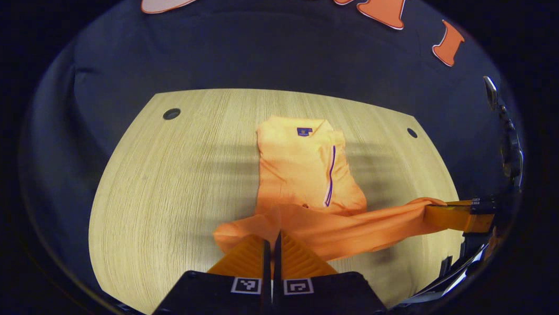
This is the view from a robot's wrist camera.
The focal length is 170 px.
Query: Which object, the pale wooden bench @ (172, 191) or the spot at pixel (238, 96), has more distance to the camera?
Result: The spot at pixel (238, 96).
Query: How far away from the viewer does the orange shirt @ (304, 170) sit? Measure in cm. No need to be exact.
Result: 34 centimetres.
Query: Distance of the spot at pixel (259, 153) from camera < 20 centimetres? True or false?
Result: False.
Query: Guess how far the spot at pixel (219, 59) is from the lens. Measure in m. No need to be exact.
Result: 0.41 metres.
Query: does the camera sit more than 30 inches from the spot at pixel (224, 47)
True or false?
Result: False.
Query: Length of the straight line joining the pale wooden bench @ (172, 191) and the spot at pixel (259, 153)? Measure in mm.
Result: 207 millimetres.
